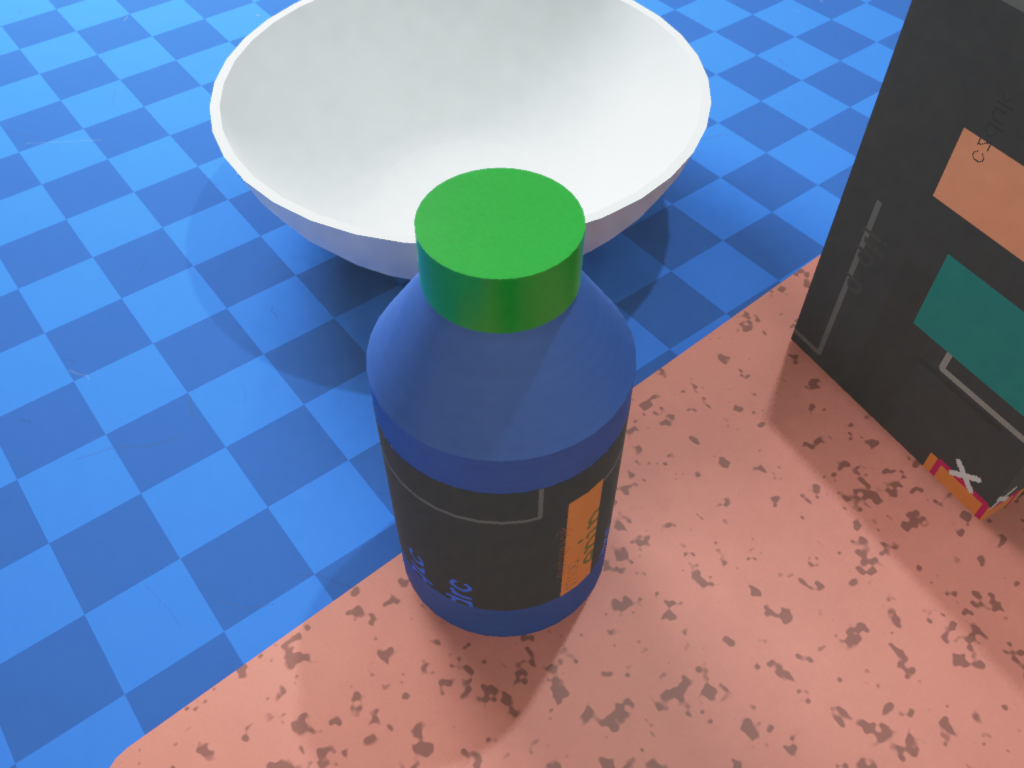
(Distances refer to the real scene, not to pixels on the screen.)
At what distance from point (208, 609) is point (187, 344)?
9.6 centimetres

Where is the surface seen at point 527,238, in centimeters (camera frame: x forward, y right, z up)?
(15.2, 0.3, 2.5)

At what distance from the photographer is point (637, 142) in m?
0.323

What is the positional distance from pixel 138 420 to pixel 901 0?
399mm

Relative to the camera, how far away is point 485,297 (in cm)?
14.9

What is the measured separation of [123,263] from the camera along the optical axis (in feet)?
1.023

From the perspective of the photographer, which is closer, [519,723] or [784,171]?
[519,723]

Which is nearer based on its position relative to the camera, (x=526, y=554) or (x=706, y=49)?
(x=526, y=554)

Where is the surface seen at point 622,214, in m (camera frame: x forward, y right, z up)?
(0.257, 0.032, 0.049)

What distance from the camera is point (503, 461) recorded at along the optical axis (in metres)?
0.163

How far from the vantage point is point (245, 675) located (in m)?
0.216

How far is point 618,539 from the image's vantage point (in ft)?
0.789

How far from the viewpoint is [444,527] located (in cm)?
18.7

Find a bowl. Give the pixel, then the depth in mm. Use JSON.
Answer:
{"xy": [452, 108], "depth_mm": 358}

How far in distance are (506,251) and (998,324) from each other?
13.4cm

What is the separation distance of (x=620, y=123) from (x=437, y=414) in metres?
0.206

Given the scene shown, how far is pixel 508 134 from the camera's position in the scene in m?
0.353

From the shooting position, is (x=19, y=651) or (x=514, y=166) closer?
(x=19, y=651)
